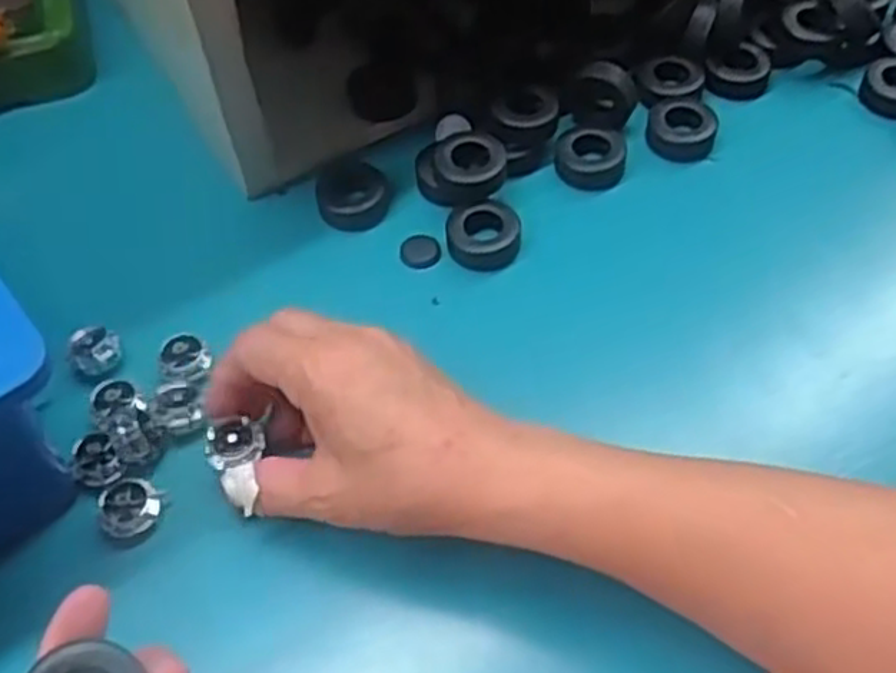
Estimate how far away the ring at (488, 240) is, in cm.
48.7
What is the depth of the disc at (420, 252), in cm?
49.4
